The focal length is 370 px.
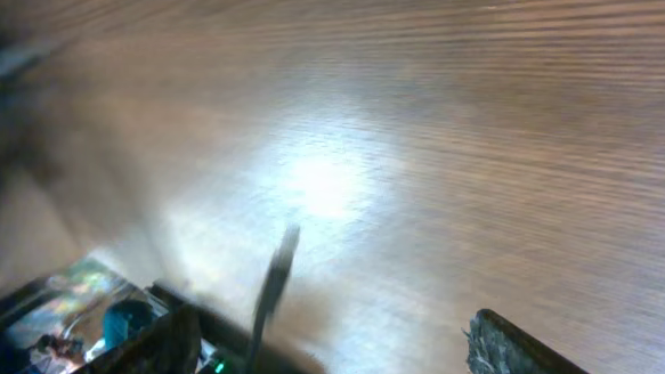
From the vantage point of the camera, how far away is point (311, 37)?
0.168 m

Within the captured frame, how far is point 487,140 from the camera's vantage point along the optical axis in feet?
0.462

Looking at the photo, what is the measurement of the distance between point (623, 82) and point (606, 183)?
3.4 centimetres

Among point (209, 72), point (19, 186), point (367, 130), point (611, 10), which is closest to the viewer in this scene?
point (611, 10)

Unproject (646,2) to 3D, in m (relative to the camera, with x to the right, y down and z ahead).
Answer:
(0.084, -0.049, 0.097)

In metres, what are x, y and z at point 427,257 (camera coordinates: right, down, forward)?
(0.048, 0.036, 0.188)

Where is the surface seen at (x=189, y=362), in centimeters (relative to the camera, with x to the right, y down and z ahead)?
(-3.4, 4.2, 8.8)

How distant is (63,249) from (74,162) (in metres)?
0.363

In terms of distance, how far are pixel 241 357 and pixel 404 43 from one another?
368mm

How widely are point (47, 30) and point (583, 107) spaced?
1.422 feet

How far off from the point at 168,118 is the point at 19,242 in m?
0.636

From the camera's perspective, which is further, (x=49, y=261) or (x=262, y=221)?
(x=49, y=261)

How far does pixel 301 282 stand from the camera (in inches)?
10.89

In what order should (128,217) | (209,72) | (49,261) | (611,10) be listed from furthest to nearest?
(49,261) → (128,217) → (209,72) → (611,10)

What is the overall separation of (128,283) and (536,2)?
0.713m

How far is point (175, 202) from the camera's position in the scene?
352 millimetres

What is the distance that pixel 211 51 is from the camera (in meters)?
0.217

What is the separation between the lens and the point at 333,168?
0.199 metres

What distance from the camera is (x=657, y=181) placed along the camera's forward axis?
11.3cm

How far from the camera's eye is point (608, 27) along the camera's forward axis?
4.09 inches

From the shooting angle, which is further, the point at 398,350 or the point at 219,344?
the point at 219,344

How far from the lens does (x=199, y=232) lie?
0.350 meters

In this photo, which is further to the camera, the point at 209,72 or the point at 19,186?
the point at 19,186
